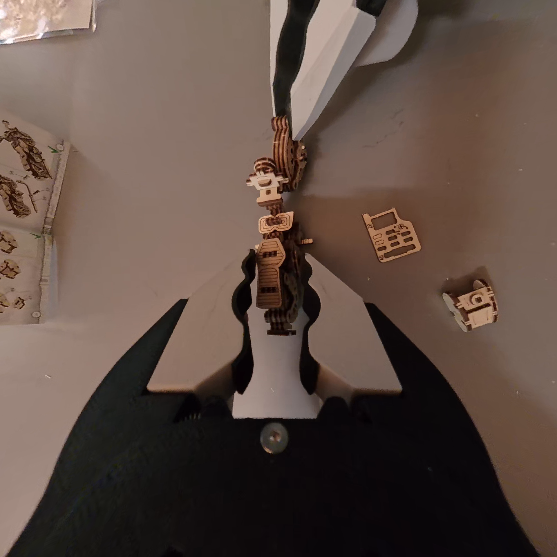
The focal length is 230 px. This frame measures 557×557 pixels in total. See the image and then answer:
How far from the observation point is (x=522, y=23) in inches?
6.17

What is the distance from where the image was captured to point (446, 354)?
155mm

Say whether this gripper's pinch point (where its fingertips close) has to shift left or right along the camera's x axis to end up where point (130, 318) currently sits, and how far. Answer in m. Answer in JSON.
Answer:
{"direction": "left", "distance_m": 0.128}

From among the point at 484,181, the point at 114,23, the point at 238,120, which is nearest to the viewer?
the point at 484,181

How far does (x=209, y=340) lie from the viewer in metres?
0.08

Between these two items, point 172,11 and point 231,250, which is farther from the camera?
point 172,11

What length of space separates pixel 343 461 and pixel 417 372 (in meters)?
0.04

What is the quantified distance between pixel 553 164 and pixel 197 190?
0.25 m

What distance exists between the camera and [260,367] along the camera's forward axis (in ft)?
0.59

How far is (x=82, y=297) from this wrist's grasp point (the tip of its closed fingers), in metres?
0.19

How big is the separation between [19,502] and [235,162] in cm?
36.0

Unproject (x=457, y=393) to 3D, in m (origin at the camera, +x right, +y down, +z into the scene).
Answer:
(0.117, 0.075, 0.153)

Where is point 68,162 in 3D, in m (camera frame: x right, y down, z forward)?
(-0.200, -0.111, 0.223)

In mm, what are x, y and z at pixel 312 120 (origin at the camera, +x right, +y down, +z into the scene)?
(19, -91, 135)

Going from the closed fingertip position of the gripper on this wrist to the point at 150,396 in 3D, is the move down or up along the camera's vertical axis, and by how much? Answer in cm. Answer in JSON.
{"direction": "down", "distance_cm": 4.6}

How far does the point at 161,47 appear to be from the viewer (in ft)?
0.69

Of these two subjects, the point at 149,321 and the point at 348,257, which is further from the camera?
the point at 149,321

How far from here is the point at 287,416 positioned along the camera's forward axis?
0.567ft

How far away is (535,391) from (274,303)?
0.17 meters

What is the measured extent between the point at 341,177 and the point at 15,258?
0.28m

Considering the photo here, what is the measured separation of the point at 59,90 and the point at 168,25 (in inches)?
4.93

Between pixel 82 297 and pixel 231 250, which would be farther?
pixel 82 297

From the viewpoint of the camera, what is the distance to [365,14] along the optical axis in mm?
92

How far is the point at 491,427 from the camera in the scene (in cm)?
14.8

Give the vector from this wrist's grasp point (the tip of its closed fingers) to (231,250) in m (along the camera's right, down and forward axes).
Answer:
(-0.038, -0.008, 0.035)

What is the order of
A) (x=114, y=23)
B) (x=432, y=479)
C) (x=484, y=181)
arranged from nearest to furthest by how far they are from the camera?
(x=432, y=479) → (x=484, y=181) → (x=114, y=23)

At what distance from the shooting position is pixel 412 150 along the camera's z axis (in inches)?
6.55
